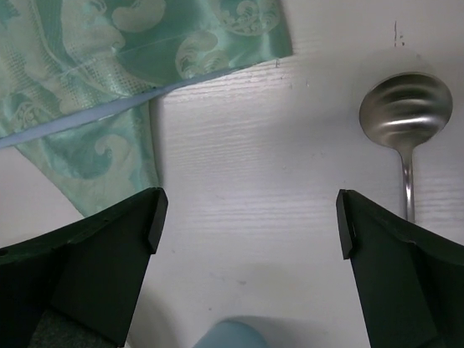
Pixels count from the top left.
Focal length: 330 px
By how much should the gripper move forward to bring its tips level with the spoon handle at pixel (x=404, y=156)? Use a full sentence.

The fingertips would draw level with the spoon handle at pixel (x=404, y=156) after a forward move of 4.8 cm.

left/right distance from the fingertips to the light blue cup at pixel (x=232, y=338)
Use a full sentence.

The side-to-side move that centers the gripper on the light blue cup at pixel (x=232, y=338) is 1.9 cm to the left.

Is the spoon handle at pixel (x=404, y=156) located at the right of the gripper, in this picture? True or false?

True.

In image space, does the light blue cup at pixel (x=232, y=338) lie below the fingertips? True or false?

True.

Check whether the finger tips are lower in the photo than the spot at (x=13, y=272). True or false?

False.

